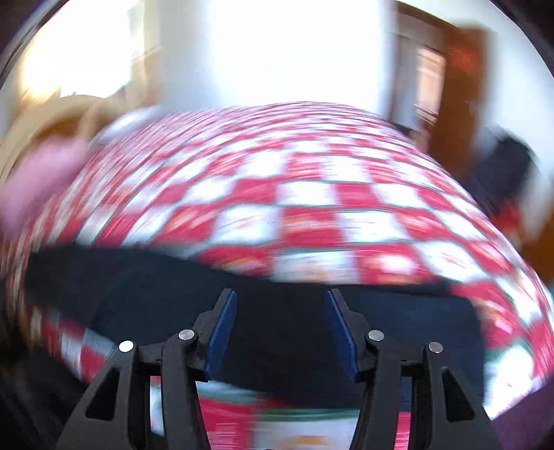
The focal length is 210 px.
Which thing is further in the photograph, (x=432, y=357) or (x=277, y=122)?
(x=277, y=122)

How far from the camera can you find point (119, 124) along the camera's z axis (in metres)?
1.00

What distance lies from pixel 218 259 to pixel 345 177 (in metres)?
0.32

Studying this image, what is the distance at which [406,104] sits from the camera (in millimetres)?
2929

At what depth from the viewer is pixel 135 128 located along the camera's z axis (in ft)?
3.48

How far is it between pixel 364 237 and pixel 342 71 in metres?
2.34

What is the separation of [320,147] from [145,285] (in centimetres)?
54.6

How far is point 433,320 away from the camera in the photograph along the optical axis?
0.506 feet

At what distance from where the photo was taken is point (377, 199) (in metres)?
0.36

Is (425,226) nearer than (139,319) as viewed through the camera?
No

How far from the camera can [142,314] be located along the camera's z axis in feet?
0.68

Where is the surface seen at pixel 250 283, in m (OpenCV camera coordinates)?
(-0.033, 0.052, 0.238)

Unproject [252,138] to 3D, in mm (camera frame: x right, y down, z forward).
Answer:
(-85, -318, 627)

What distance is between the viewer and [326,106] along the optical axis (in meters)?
1.13

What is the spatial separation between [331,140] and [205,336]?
675 mm

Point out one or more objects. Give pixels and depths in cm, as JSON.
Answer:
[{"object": "pants", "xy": [145, 287], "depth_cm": 23.3}]

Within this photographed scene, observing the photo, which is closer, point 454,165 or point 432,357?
point 432,357

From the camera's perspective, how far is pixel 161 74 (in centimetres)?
162.7
